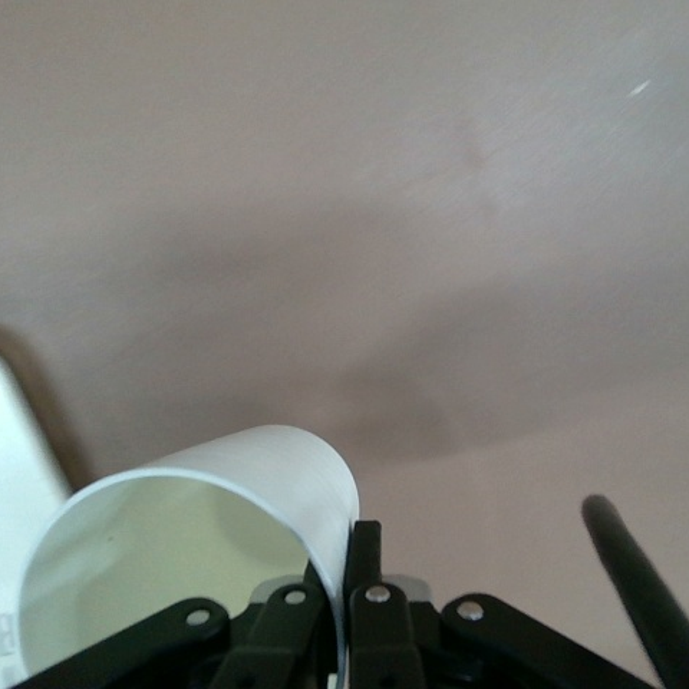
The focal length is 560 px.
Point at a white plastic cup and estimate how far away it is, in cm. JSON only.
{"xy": [233, 513], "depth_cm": 21.1}
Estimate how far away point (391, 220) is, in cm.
24.5
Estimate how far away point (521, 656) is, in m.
0.10
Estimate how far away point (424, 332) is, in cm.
25.7
